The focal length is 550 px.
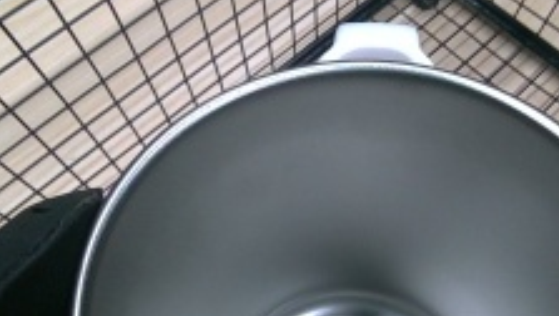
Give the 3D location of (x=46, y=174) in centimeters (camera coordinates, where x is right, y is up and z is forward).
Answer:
(-9.6, -0.7, 23.0)

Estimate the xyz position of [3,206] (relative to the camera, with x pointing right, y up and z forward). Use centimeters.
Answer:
(-11.1, -2.0, 22.5)

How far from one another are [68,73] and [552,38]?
21.9 centimetres

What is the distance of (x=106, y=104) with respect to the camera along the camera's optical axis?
243mm

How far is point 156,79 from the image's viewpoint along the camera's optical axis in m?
0.247

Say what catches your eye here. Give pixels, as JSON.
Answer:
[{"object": "steel cup", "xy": [379, 302]}]

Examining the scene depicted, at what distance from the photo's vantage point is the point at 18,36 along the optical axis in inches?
10.41

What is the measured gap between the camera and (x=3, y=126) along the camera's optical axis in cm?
24.2

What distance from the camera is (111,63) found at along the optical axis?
25.2 cm

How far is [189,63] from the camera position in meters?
0.249

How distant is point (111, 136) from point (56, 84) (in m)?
0.047

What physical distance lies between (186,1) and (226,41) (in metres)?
0.032

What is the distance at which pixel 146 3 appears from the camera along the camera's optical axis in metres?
0.266

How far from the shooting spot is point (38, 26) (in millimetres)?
267
